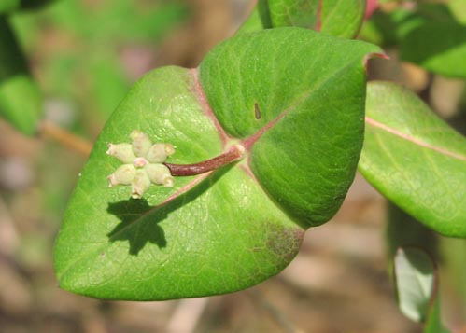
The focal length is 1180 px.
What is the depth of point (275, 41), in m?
0.214
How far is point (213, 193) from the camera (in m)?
0.225
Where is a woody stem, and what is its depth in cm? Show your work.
Pixel: (207, 163)
Edge pixels: (171, 173), (244, 152)
Span in pixels = sqrt((244 - 171)**2 + (173 - 152)**2) = 76 px
Real span ~ 1.4 cm
Depth = focal length * real span / span in pixels = 1180 * 1.4 / 76 = 21.7 cm
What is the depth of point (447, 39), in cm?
26.4
